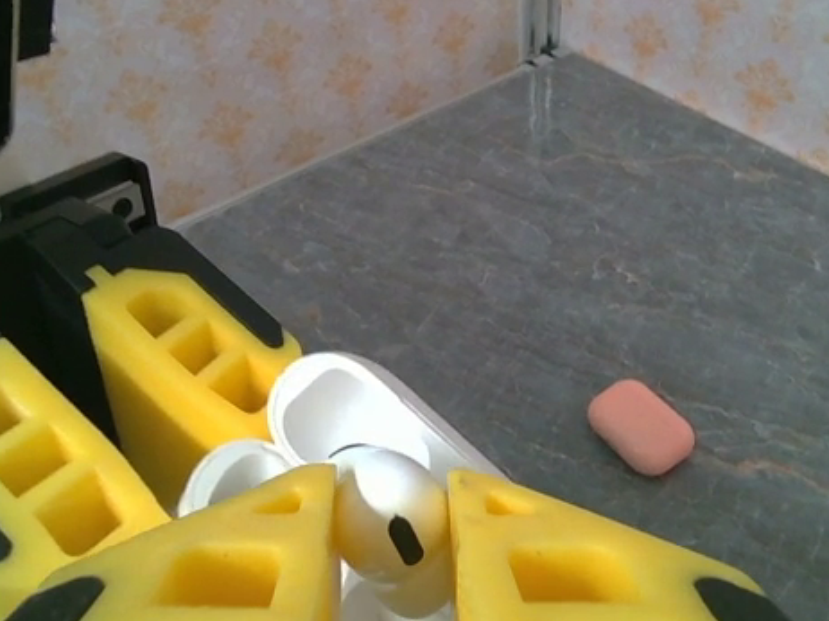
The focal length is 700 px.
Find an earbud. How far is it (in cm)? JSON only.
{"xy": [392, 508], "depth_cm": 8.3}
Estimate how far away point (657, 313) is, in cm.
50.7
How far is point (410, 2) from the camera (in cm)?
75.9
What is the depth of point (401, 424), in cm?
11.1
